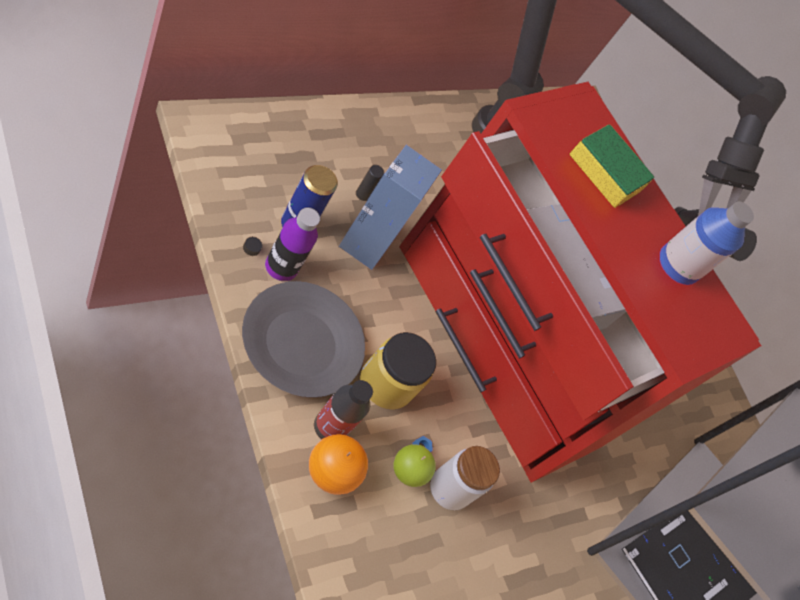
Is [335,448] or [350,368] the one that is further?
[350,368]

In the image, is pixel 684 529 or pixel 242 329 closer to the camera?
pixel 242 329

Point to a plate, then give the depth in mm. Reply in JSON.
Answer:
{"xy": [303, 339], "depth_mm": 1473}

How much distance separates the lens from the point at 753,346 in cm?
127.0

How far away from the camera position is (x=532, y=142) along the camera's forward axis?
50.93 inches

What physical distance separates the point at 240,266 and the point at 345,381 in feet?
0.785

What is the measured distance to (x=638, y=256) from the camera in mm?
1269

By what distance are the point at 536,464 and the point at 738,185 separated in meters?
0.587

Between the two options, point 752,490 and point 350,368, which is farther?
point 350,368

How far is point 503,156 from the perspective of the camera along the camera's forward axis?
139.0 cm

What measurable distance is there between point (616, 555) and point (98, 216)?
59.44 inches

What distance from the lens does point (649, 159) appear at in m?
3.245

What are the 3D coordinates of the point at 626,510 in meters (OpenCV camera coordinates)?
(0.355, 0.330, 1.552)

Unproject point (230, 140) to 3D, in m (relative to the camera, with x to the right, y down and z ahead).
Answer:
(-0.274, -0.258, 1.598)

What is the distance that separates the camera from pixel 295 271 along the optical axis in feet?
4.901

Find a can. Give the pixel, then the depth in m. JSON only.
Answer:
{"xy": [311, 192], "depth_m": 1.452}

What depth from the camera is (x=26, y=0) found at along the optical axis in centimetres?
261.2

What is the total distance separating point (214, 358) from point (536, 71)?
107.6cm

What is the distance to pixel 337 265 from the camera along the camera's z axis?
5.127ft
